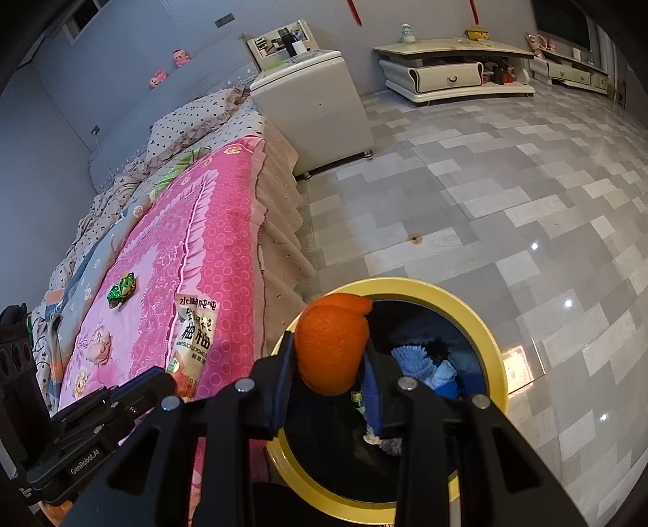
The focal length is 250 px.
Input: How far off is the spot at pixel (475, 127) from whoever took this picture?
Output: 109.1 cm.
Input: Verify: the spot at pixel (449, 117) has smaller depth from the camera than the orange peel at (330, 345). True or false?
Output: False.
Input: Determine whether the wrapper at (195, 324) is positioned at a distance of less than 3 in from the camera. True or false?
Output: False.
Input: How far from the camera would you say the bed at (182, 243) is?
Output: 40.4 cm.
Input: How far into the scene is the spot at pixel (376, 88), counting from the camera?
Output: 177.2 cm.
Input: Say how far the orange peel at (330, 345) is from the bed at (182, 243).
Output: 40.8 cm.
